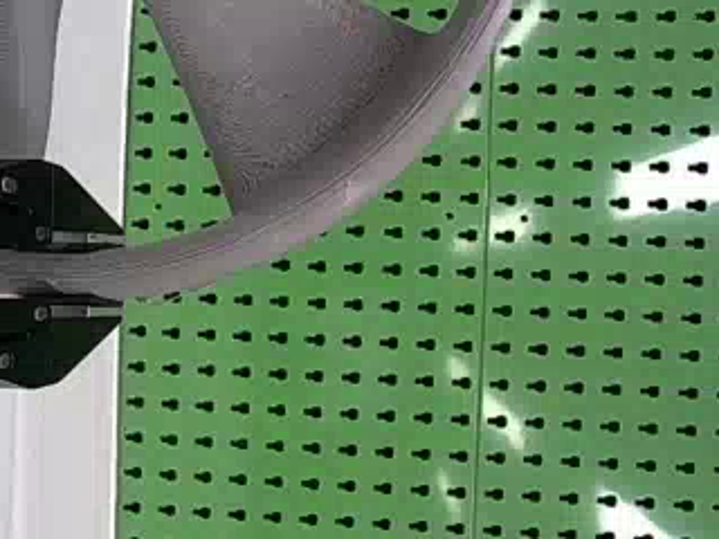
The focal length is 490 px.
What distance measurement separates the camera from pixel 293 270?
658mm

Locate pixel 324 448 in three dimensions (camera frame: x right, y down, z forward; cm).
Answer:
(-4.8, 24.3, 65.5)

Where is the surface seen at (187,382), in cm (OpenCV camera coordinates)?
(-23.8, 15.7, 64.9)

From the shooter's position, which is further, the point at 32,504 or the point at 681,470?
the point at 681,470

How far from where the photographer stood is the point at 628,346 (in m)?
0.67

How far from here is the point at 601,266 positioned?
67.3 cm

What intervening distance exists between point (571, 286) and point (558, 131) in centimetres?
20.8

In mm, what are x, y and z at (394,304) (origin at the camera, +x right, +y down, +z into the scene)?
(46, 48, 673)

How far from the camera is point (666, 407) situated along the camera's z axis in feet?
2.20

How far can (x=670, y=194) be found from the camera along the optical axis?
67.7 cm

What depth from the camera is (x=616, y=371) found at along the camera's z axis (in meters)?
0.67

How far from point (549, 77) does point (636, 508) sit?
0.58 metres

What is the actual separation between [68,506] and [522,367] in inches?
23.21

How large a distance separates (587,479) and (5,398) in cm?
69.6

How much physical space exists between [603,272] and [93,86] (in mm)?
709

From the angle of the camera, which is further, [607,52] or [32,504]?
[607,52]

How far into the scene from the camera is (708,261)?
26.70 inches

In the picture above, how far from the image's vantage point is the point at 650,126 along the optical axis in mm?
676

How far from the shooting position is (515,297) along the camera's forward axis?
668 mm

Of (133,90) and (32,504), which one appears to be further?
(133,90)

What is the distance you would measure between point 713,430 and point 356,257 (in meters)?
0.52
